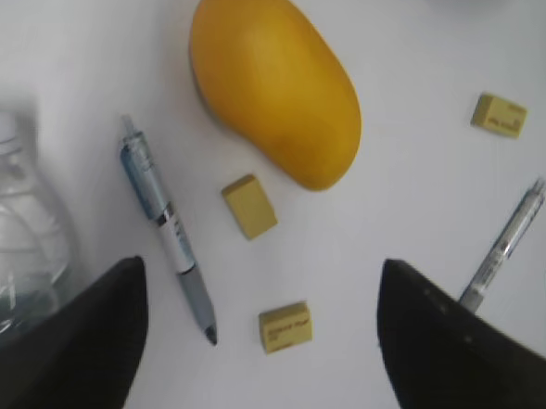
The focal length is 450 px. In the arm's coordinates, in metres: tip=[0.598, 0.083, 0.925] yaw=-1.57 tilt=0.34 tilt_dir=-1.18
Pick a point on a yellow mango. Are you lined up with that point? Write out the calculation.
Yellow mango: at (272, 80)
Where the gripper would land: (176, 166)
Offset right in the image: about 0.038 m
Offset up in the image: about 0.049 m
Image right, in the arm's axes = (cos(yaw), sin(yaw)) = (cos(-1.57), sin(-1.57)) = (0.001, -1.000)
Image up, in the arm's axes = (-sin(yaw), cos(yaw)) = (1.000, 0.001)
Move = offset right * image right + offset up * image up = 0.038 * (0.001, -1.000) + 0.049 * (1.000, 0.001) = (0.049, -0.038) m
Goal = tip + move = (0.598, 0.083) + (0.049, -0.038) = (0.647, 0.045) m
Length of the move = sqrt(0.049^2 + (-0.038)^2) = 0.062 m
Lined up (within 0.02 m)? 0.062 >= 0.02, so no
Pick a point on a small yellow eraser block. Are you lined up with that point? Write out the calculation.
Small yellow eraser block: at (245, 196)
Where the gripper would land: (176, 166)
Offset right in the image: about 0.037 m
Offset up in the image: about -0.018 m
Image right, in the arm's axes = (cos(yaw), sin(yaw)) = (cos(-1.57), sin(-1.57)) = (0.001, -1.000)
Image up, in the arm's axes = (-sin(yaw), cos(yaw)) = (1.000, 0.001)
Move = offset right * image right + offset up * image up = 0.037 * (0.001, -1.000) + (-0.018) * (1.000, 0.001) = (-0.018, -0.037) m
Goal = tip + move = (0.598, 0.083) + (-0.018, -0.037) = (0.580, 0.046) m
Length of the move = sqrt((-0.018)^2 + (-0.037)^2) = 0.041 m
Lined up (within 0.02 m)? 0.041 >= 0.02, so no
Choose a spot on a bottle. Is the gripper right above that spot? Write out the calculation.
Bottle: at (16, 250)
Where the gripper would land: (176, 166)
Offset right in the image: about -0.076 m
Offset up in the image: about -0.022 m
Image right, in the arm's axes = (cos(yaw), sin(yaw)) = (cos(-1.57), sin(-1.57)) = (0.001, -1.000)
Image up, in the arm's axes = (-sin(yaw), cos(yaw)) = (1.000, 0.001)
Move = offset right * image right + offset up * image up = -0.076 * (0.001, -1.000) + (-0.022) * (1.000, 0.001) = (-0.022, 0.076) m
Goal = tip + move = (0.598, 0.083) + (-0.022, 0.076) = (0.576, 0.159) m
Length of the move = sqrt((-0.022)^2 + 0.076^2) = 0.079 m
Lined up (within 0.02 m)? 0.079 >= 0.02, so no
